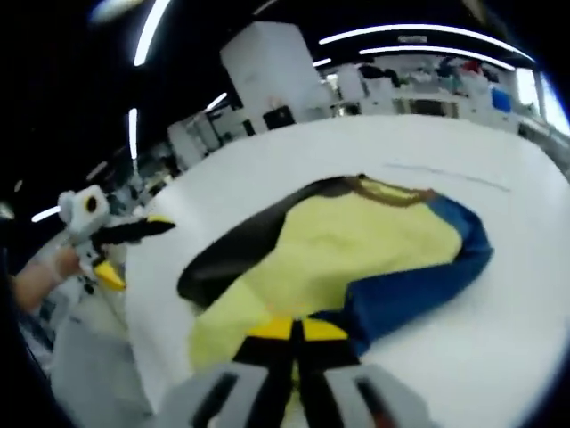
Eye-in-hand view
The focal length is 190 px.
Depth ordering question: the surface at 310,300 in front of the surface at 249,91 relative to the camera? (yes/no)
yes
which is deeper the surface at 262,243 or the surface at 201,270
the surface at 262,243
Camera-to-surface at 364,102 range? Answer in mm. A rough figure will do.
approximately 1702 mm
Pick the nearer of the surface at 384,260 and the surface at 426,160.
the surface at 384,260
